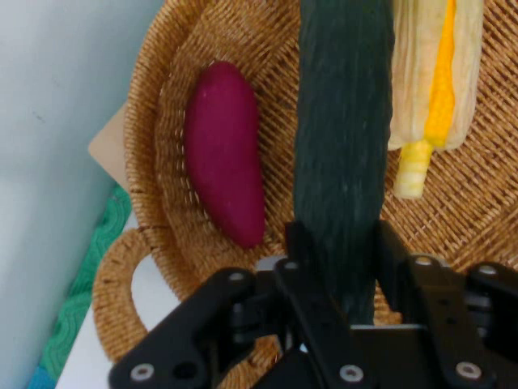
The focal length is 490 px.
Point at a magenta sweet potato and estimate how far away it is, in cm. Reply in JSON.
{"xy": [225, 155], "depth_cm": 29.4}
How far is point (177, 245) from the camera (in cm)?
29.1
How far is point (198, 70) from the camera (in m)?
0.310
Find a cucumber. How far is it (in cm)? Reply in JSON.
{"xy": [340, 161], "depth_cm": 17.5}
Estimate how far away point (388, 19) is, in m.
0.177
